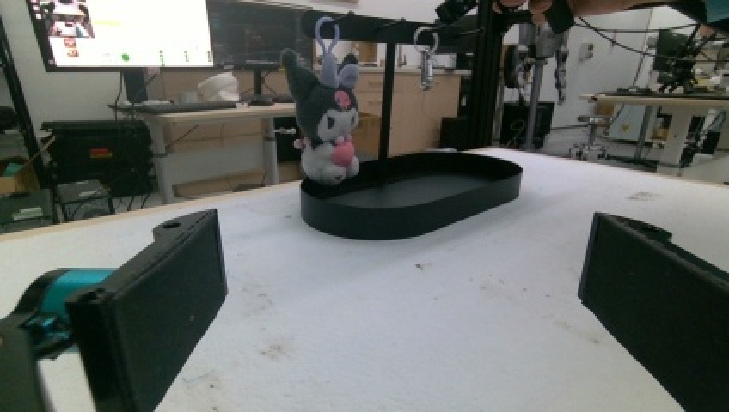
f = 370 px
### How far into the scene is point (277,205), counting from the camera (centimeters)?
Measured from the camera, point (277,205) is 41.2 centimetres away.

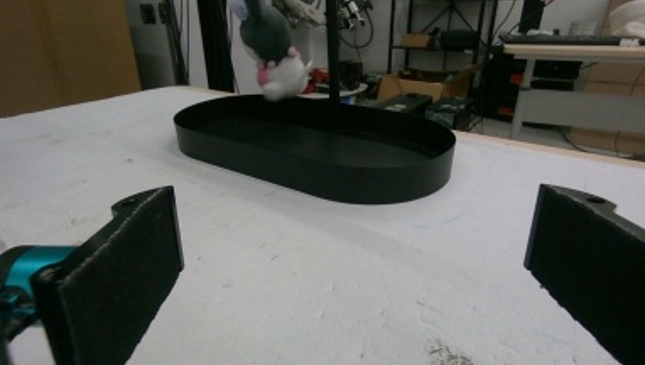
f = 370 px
### How far into the scene is point (228,191), counting from the camera (centimeters)?
Measured from the camera, point (228,191) is 29.1 centimetres away.

